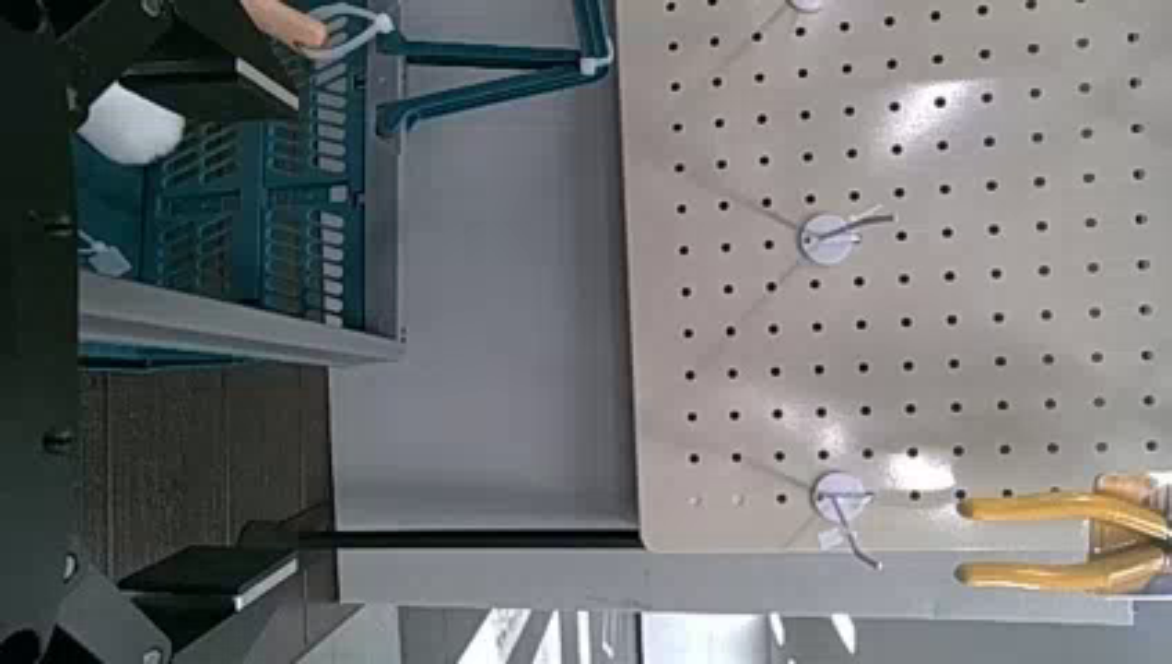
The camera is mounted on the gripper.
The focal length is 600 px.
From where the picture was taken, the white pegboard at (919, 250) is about 15.6 in away.
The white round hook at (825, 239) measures 1.3 in across.
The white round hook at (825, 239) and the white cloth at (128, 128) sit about 15.9 in from each other.
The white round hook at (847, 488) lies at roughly 15.8 in from the camera.
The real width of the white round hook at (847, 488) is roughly 1.4 in.
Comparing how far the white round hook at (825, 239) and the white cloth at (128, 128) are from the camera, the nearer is the white cloth.
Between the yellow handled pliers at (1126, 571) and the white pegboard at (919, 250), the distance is 8.2 in.
